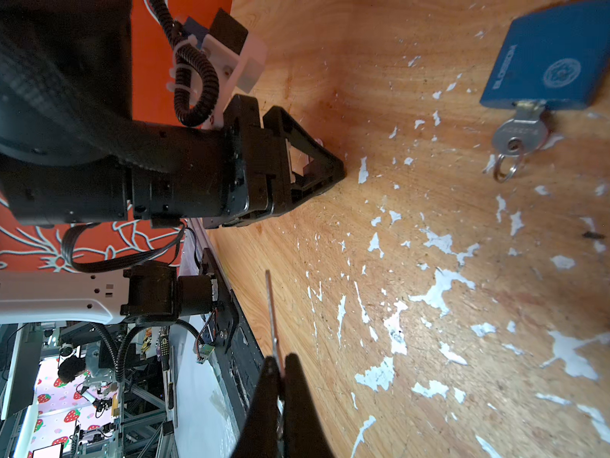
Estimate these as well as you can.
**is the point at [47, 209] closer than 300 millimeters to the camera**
Yes

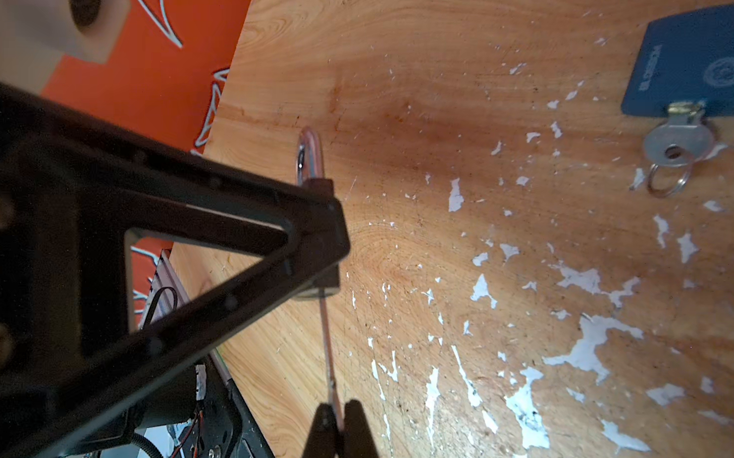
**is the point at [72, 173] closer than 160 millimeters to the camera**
Yes

